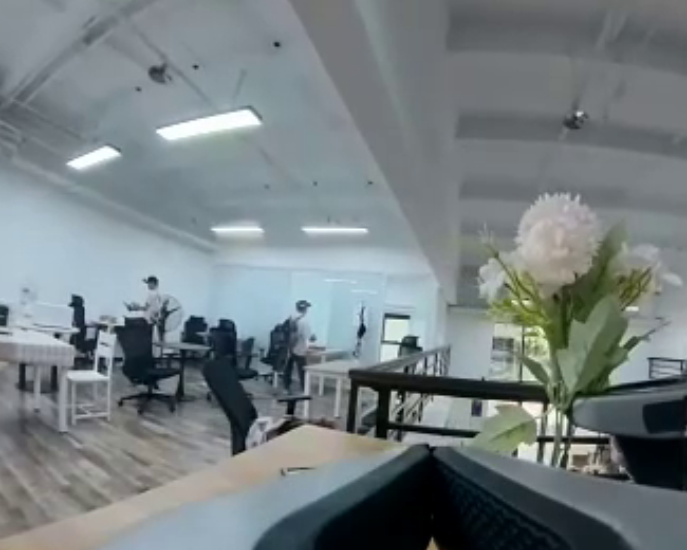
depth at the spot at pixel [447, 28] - 2.10 m
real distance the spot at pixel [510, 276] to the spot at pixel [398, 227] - 5.59 m
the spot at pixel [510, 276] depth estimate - 0.19 m
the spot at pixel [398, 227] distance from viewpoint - 5.65 m
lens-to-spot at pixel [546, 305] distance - 0.18 m
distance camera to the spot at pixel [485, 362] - 5.05 m
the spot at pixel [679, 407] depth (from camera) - 0.12 m
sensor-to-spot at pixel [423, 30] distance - 1.54 m
